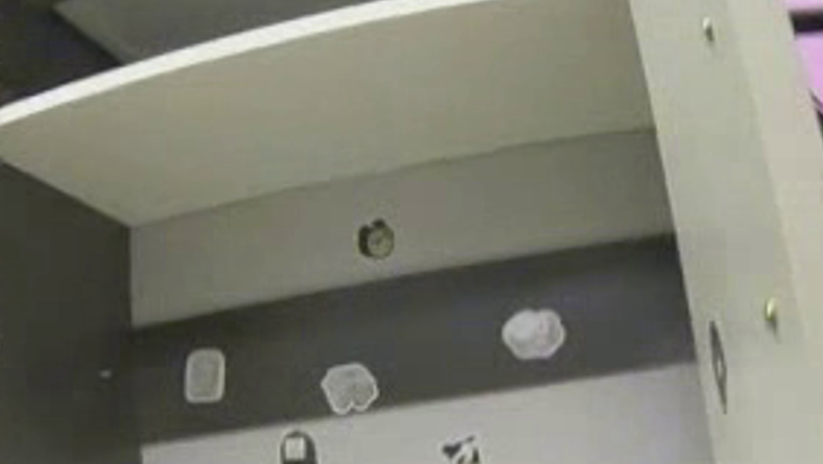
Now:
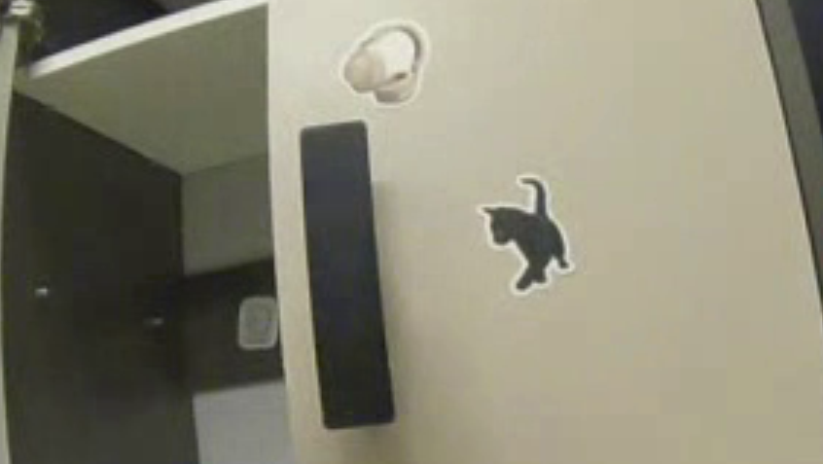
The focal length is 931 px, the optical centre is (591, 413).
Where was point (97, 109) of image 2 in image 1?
[48, 161]
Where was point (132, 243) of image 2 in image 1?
[81, 296]
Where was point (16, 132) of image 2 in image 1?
out of view
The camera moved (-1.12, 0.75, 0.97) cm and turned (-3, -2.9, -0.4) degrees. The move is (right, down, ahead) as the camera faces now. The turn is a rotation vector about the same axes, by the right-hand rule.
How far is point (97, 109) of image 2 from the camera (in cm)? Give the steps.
Same point in image 1: (48, 161)
Lens distortion: too large to triangulate
Depth by eye ≈ 60.6 cm
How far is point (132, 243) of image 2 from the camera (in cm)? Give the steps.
Same point in image 1: (81, 296)
Lens distortion: too large to triangulate
Depth by eye ≈ 69.1 cm
